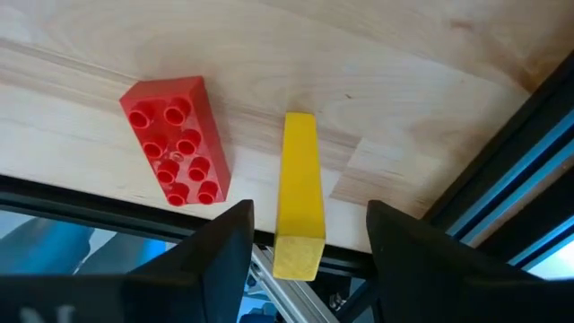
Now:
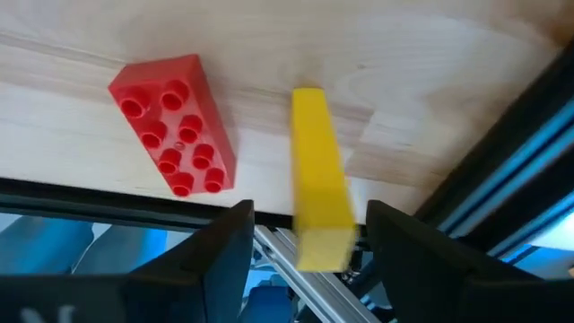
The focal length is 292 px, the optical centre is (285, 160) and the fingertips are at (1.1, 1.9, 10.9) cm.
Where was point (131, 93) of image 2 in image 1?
[139, 106]
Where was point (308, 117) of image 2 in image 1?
[295, 138]
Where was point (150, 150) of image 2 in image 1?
[150, 159]
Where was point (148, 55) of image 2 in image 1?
[158, 74]
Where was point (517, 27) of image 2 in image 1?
[490, 71]
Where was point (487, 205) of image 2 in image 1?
[468, 239]
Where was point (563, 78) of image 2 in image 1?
[533, 120]
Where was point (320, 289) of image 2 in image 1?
[304, 310]
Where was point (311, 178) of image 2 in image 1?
[289, 191]
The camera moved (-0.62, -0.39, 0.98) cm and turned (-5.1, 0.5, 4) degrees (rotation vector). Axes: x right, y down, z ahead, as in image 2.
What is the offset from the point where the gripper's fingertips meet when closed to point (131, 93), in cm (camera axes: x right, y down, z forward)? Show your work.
Same point in image 1: (139, 106)
Lens distortion: small
Without the rotation = (139, 106) rotated by (5.1, -0.5, -4) degrees = (129, 89)
Disparity in y = 89 − 93 = -4 px, too small to triangulate
Depth ≈ 10.8 cm
Right of the camera = (x − centre x) × depth ÷ focal length = (131 − 285) × 10.8 ÷ 292 = -5.7 cm
Down from the camera = (y − centre y) × depth ÷ focal length = (93 − 160) × 10.8 ÷ 292 = -2.5 cm
Offset = (right, down, depth) − fingertips = (-5.7, -2.5, 10.8) − (1.1, 1.9, 10.9) = (-6.8, -4.4, -0.1) cm
Would the fingertips close on that exact spot? no
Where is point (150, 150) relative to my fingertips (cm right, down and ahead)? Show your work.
Same point in image 1: (150, 159)
Lens distortion: small
Without the rotation = (150, 159) rotated by (5.1, -0.5, -4) degrees = (146, 142)
Disparity in y = 142 − 150 = -8 px, too small to triangulate
Depth ≈ 12.6 cm
Right of the camera = (x − centre x) × depth ÷ focal length = (150 − 285) × 12.6 ÷ 292 = -5.8 cm
Down from the camera = (y − centre y) × depth ÷ focal length = (150 − 160) × 12.6 ÷ 292 = -0.4 cm
Offset = (right, down, depth) − fingertips = (-5.8, -0.4, 12.6) − (1.1, 1.9, 10.9) = (-6.9, -2.3, 1.7) cm
Would the fingertips close on that exact spot? no
